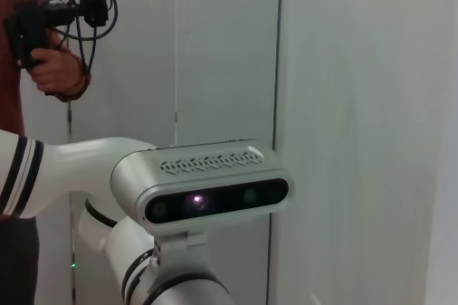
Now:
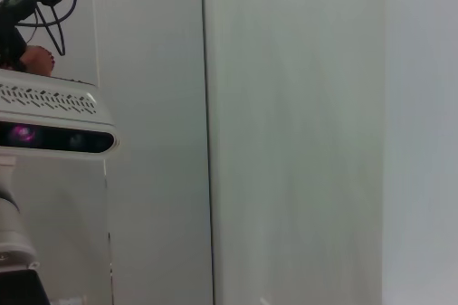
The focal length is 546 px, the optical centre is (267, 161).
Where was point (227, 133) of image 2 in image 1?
[293, 131]
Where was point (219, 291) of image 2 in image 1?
[273, 279]
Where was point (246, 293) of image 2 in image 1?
[299, 285]
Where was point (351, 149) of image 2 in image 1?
[411, 167]
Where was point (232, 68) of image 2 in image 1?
[303, 69]
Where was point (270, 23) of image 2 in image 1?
[343, 32]
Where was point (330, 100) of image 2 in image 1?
[395, 116]
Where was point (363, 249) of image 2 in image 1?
[414, 263]
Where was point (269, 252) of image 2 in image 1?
[324, 251]
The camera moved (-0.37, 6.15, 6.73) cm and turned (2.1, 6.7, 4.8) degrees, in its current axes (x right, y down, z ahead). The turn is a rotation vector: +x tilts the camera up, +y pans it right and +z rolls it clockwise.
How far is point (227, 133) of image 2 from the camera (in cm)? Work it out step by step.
Same point in image 1: (293, 131)
Lens distortion: small
With the camera's turn undone = (293, 131) rotated by (-2.1, -6.7, -4.8) degrees = (227, 152)
Disparity in y = 152 - 133 = 19 px
Pixels from centre = 152 - 161 = -9 px
Depth = (focal length × move down - pixels from centre × move ahead) / disparity = (546 × 6.15 - (-9) × 6.73) / 19 = (3357.9 - (-60.57)) / 19 = 3418.47 / 19 = 179.9 cm
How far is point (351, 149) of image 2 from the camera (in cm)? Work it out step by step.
Same point in image 1: (411, 167)
Lens distortion: small
With the camera's turn undone = (411, 167) rotated by (-2.1, -6.7, -4.8) degrees = (345, 177)
Disparity in y = 177 - 149 = 28 px
Pixels from centre = 177 - 161 = 16 px
Depth = (focal length × move down - pixels from centre × move ahead) / disparity = (546 × 6.15 - 16 × 6.73) / 28 = (3357.9 - 107.68) / 28 = 3250.22 / 28 = 116.1 cm
